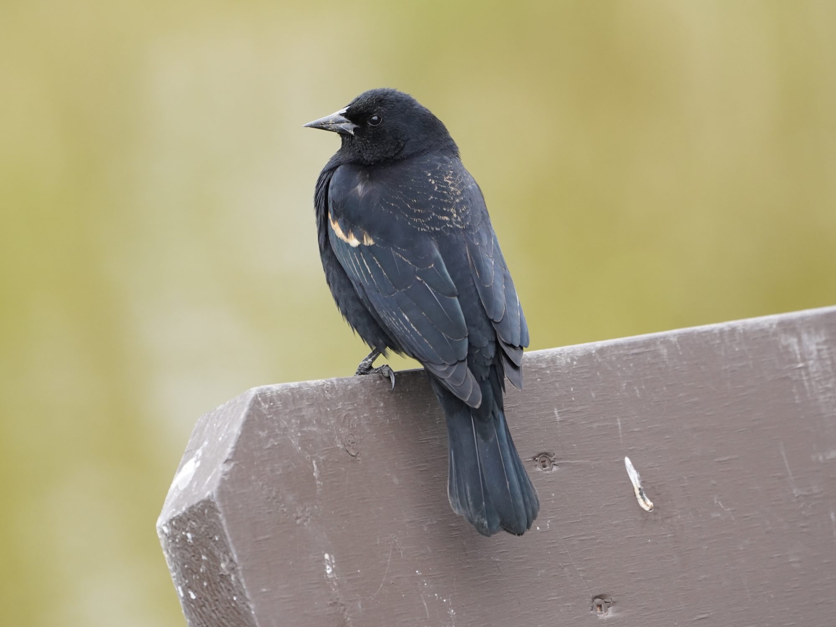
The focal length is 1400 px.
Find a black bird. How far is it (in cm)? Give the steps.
Position in the image: (429, 286)
Edges: (358, 96), (519, 534)
Size in the image = √((519 - 358)² + (534 - 96)²) = 467 px
Physical size ≈ 19.0 cm
Distance from the camera = focal length × physical size / size in the image = 1400 × 19.0 / 467 = 57.0 cm
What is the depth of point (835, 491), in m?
0.486
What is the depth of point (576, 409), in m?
0.482
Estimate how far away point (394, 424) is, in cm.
46.3
